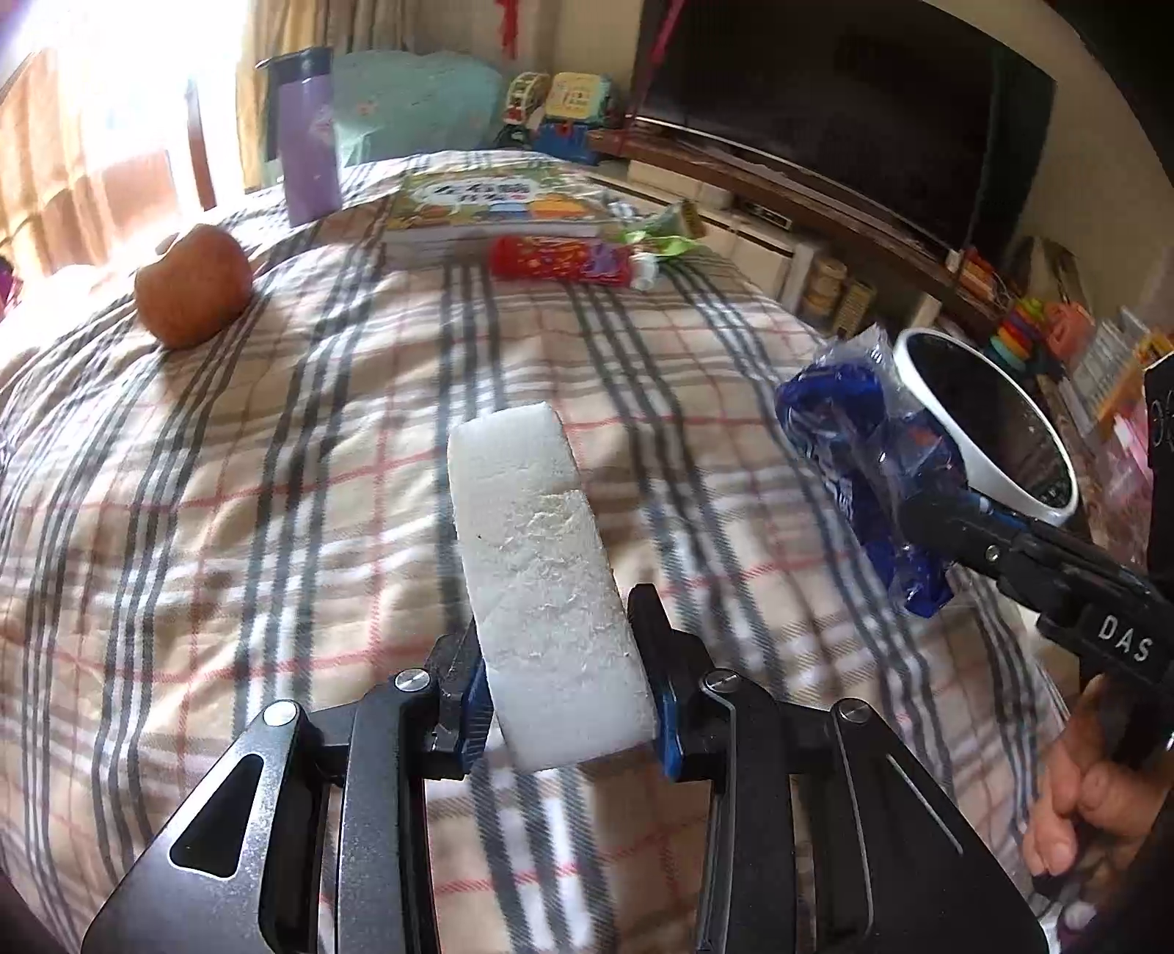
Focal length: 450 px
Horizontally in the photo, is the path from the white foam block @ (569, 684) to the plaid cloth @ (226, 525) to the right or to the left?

left

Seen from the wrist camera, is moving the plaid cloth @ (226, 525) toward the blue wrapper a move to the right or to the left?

right

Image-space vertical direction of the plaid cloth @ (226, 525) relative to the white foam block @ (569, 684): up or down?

up

